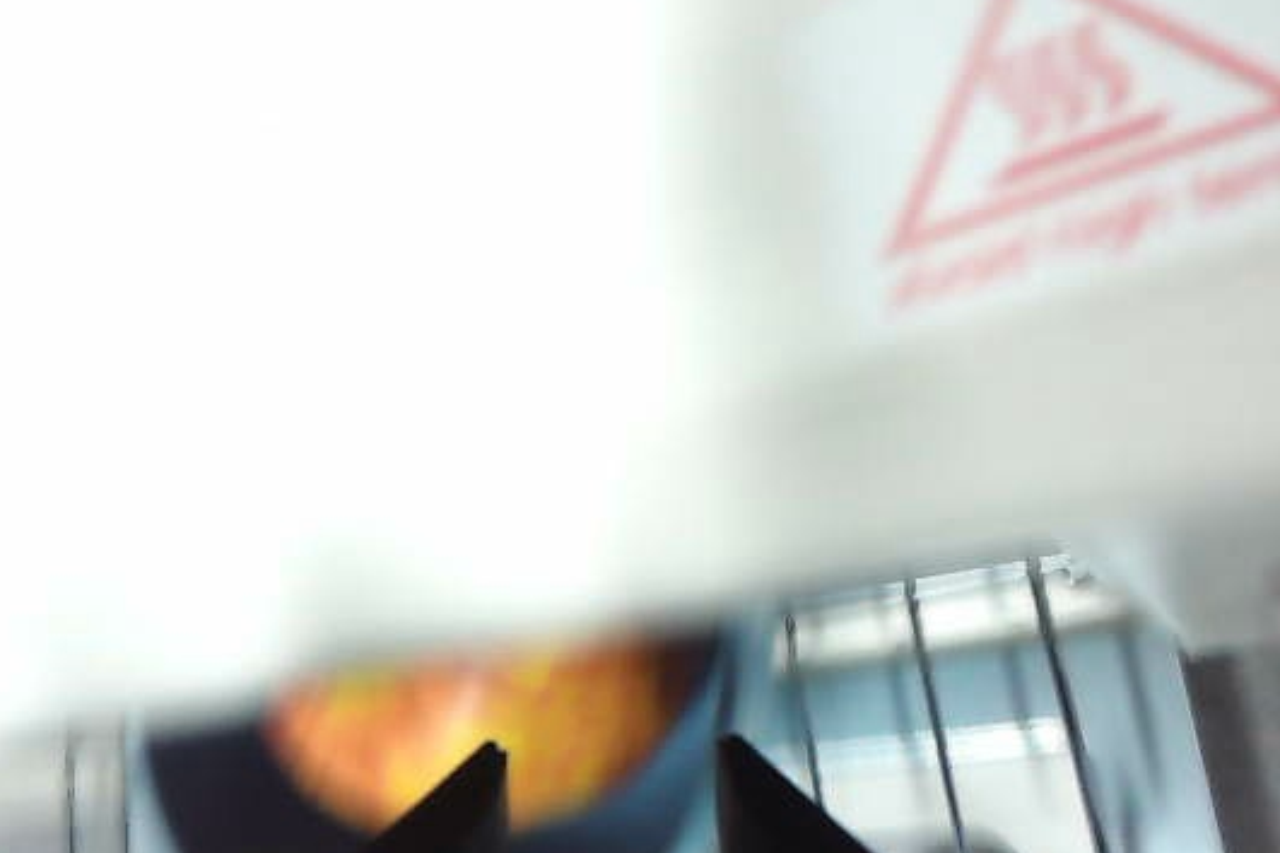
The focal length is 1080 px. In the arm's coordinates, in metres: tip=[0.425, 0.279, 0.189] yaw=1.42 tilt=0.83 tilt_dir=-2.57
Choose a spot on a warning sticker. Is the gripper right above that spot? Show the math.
Warning sticker: at (1083, 109)
Spot straight below the gripper: (978, 772)
Gap right in the picture ~ 0.063 m
Gap up in the picture ~ 0.034 m
Picture right, in the arm's axes = (cos(yaw), sin(yaw)) = (cos(1.42), sin(1.42)) = (0.150, 0.989)
Picture up, in the arm's axes = (-sin(yaw), cos(yaw)) = (-0.989, 0.150)
Move = gap right * picture right + gap up * picture up = 0.063 * (0.150, 0.989) + 0.034 * (-0.989, 0.150) = (-0.024, 0.067) m
New position = tip + move = (0.425, 0.279) + (-0.024, 0.067) = (0.401, 0.346) m
Length of the move = sqrt((-0.024)**2 + 0.067**2) = 0.071 m
Lined up (within 0.02 m)? 0.071 >= 0.02, so no
